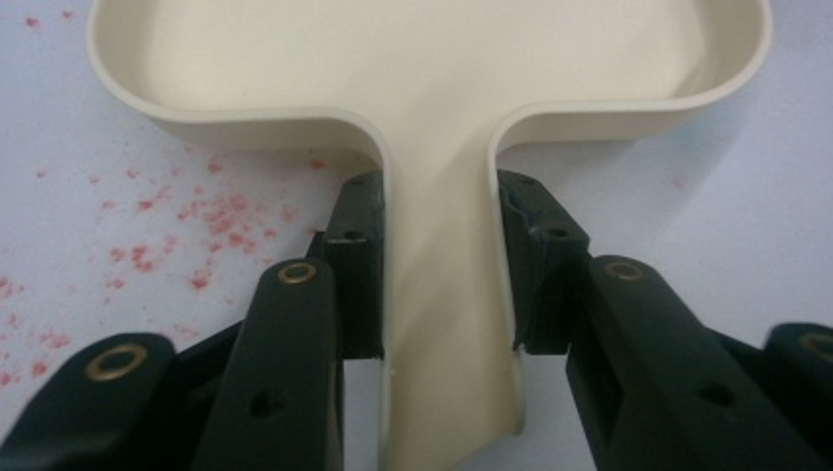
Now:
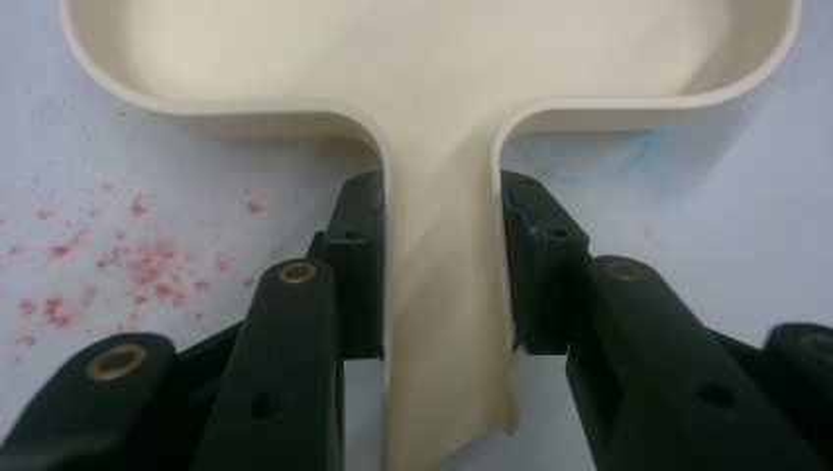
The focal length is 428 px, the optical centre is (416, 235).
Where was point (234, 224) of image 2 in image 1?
[300, 180]
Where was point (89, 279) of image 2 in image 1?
[169, 230]
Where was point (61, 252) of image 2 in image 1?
[146, 206]
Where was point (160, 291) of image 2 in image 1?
[232, 239]
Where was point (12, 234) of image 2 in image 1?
[104, 191]
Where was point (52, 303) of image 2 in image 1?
[137, 251]
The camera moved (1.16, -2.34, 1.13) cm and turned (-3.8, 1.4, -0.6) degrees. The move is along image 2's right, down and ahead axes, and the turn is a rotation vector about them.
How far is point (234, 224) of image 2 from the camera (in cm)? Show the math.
In image 1: (300, 180)
Lens distortion: small
Without the rotation = (300, 180) rotated by (3.8, -1.4, 0.6) degrees = (288, 149)
Parallax in y = 149 − 224 = -75 px
Pixels from centre = 149 − 235 = -86 px
Depth = (focal length × move down − pixels from centre × move ahead) / parallax = (428 × (-2.34) − (-86) × 1.13) / (-75) = (-1001.52 − (-97.18)) / (-75) = -904.34 / (-75) = 12.1 cm
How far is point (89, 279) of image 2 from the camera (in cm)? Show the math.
In image 1: (169, 230)
Lens distortion: small
Without the rotation = (169, 230) rotated by (3.8, -1.4, 0.6) degrees = (154, 199)
Parallax in y = 199 − 279 = -80 px
Pixels from centre = 199 − 235 = -36 px
Depth = (focal length × move down − pixels from centre × move ahead) / parallax = (428 × (-2.34) − (-36) × 1.13) / (-80) = (-1001.52 − (-40.68)) / (-80) = -960.84 / (-80) = 12.0 cm
